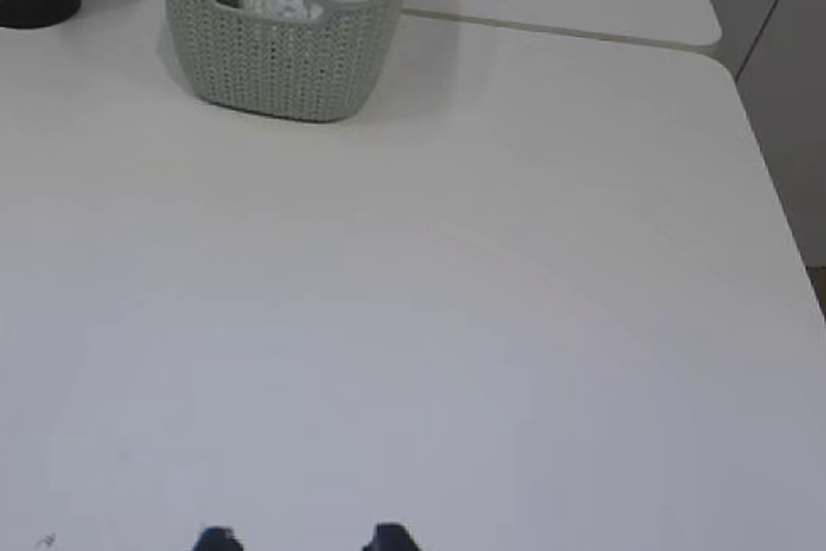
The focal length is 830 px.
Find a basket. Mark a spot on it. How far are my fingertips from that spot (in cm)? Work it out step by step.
Where the fingertips would meet: pixel (300, 550), depth: about 12.1 cm
Basket: pixel (284, 56), depth: about 52.5 cm
Forward = object depth - fingertip depth = 52.5 - 12.1 = 40.4 cm
Right of the fingertips: about -1.4 cm
Down from the fingertips: about -22.5 cm
Straight-line distance = sqrt(forward^2 + right^2 + down^2) = sqrt(40.4^2 + (-1.4)^2 + (-22.5)^2) = 46.3 cm
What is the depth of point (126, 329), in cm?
43.9
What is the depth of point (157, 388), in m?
0.415
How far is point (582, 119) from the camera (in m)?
0.593
